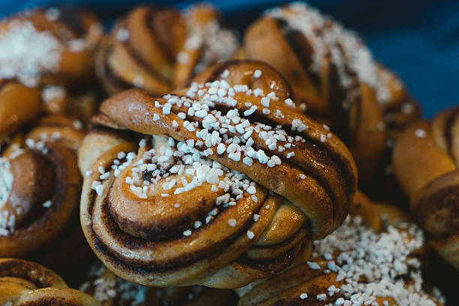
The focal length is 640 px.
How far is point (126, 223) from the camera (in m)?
0.227
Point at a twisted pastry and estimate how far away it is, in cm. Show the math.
Location: (209, 180)
Edge pixels: (81, 200), (351, 160)
Size in the image = √((351 - 81)² + (200 - 160)²) = 273 px
Actual size ≈ 10.0 cm
Distance from the camera = focal length · actual size / size in the image = 640 · 10.0 / 273 = 23.4 cm
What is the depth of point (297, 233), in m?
0.236
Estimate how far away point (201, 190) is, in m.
0.226
